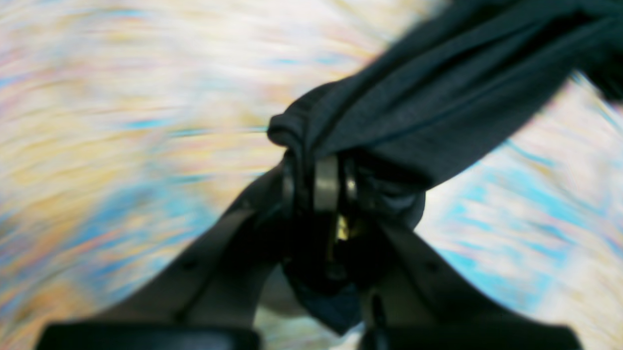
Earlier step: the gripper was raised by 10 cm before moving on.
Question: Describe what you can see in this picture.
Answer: A crumpled dark item that looks like cloth is seen up close over a blurry pale surface with blue and yellow patches.

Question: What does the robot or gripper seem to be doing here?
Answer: It seems to be handling a piece of dark cloth.

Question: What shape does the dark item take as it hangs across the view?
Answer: It is an irregular, bunched shape with a long strip stretching to the upper right.

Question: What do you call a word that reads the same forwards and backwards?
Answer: A palindrome

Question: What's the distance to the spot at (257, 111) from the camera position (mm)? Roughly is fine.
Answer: Approximately 191 mm.

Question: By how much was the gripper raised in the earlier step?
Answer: It was raised by 10 cm.

